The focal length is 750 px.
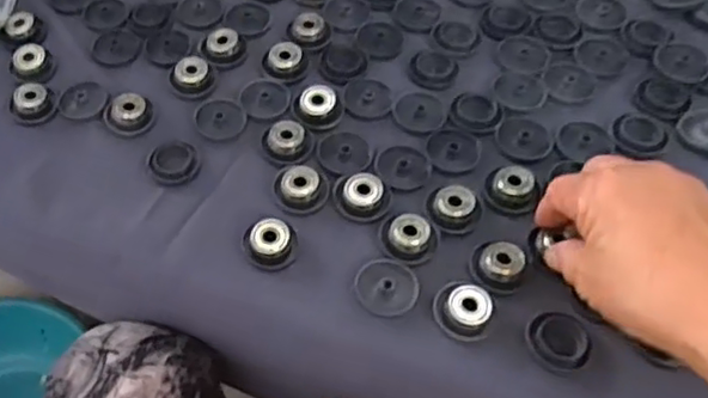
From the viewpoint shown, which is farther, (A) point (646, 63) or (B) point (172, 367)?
(A) point (646, 63)

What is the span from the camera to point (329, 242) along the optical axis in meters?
0.45

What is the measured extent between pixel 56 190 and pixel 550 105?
32.2cm

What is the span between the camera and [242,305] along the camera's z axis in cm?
44.4

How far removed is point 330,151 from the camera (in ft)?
1.56

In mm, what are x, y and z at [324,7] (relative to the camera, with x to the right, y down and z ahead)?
(-24, -138, 551)

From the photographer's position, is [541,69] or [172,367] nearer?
[172,367]

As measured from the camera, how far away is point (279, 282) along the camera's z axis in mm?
438

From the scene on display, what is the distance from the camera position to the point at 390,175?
47.4cm

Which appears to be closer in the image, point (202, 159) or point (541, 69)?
point (202, 159)

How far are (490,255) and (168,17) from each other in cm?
28.6

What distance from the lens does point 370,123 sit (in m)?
0.49

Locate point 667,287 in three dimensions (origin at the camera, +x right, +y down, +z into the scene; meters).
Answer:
(0.126, 0.037, 0.342)

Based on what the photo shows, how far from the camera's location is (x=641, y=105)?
52.0 centimetres

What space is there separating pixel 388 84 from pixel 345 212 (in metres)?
0.10

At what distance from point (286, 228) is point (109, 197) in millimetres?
115

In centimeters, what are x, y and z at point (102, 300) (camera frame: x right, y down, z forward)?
(-17.2, 7.0, 48.8)

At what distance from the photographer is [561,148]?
1.624 feet

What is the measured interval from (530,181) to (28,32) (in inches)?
14.01

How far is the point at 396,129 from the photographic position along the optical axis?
1.612 ft

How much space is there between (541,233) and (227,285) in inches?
7.09
